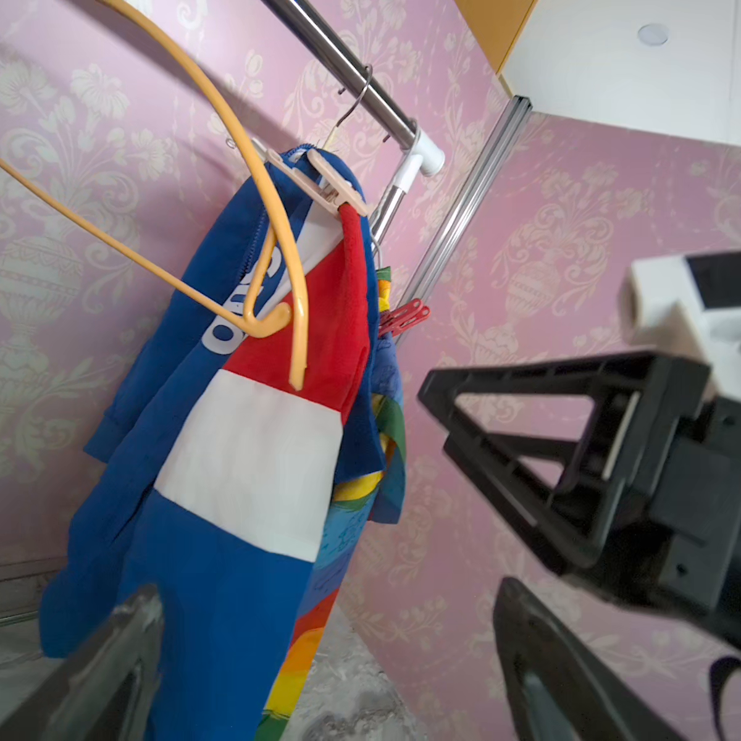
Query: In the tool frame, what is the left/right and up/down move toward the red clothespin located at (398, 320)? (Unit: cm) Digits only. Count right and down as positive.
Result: 6.1, 4.7
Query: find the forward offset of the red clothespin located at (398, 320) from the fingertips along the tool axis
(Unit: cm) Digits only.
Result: 28.7
